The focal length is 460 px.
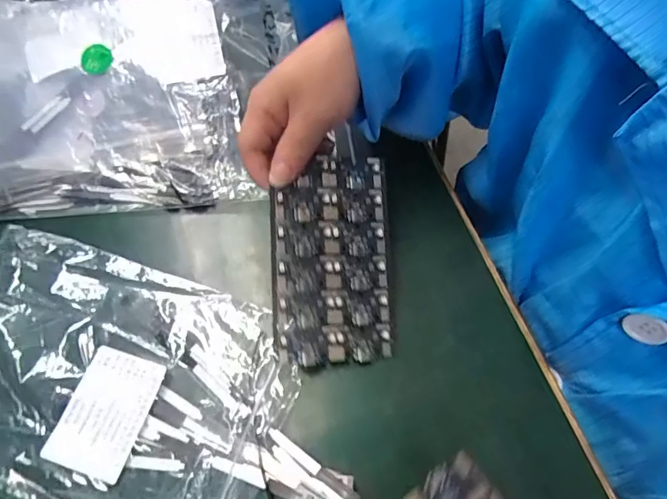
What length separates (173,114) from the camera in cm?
35.4

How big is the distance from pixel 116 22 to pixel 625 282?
392 millimetres

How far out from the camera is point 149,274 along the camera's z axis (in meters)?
0.33

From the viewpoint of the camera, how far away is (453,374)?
0.29 m

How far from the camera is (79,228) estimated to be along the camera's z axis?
343 millimetres

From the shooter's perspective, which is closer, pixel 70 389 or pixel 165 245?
pixel 70 389

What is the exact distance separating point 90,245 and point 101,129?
0.301 feet

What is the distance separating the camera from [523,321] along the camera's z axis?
31.4 cm

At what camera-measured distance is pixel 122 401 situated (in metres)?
0.29

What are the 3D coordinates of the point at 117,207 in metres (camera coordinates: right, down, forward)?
(-0.166, -0.032, 0.356)

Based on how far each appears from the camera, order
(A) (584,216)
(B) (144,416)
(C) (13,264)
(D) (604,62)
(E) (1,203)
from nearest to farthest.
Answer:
(D) (604,62), (A) (584,216), (B) (144,416), (C) (13,264), (E) (1,203)

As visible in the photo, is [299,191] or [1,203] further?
[1,203]

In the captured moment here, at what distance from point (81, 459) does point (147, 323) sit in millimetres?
87

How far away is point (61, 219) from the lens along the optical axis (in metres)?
0.35

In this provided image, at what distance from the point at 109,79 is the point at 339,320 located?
254mm

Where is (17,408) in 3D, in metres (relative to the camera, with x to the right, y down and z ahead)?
(-0.198, 0.099, 0.290)

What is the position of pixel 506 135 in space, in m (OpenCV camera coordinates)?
(0.101, -0.067, 0.272)

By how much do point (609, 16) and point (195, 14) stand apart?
29.7 centimetres

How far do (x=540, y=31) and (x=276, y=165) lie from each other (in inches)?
6.20

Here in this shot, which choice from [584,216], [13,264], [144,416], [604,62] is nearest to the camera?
[604,62]

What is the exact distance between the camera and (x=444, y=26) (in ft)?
0.92

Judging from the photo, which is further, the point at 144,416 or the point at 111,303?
the point at 111,303

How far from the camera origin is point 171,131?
357 millimetres
